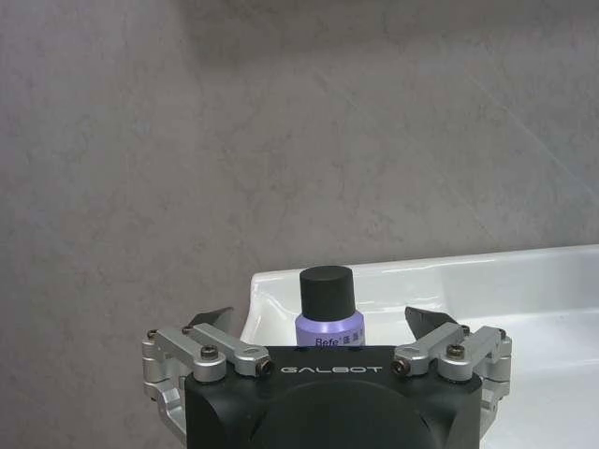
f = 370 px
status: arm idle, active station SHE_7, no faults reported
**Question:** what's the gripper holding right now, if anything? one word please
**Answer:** nothing

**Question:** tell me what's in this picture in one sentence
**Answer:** a black and silver gripper is open in front of a purple bottle with a black lid, which sits in a glossy white basin-like surface on a grey background.

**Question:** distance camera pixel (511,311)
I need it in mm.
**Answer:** around 408 millimetres

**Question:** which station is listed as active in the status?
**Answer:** it's SHE_7

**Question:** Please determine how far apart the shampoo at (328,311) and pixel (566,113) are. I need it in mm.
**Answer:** around 379 millimetres

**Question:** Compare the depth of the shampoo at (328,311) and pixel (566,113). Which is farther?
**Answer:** pixel (566,113)

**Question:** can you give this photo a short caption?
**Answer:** a robot gripper facing a purple bottle with a black cap in a white basin.

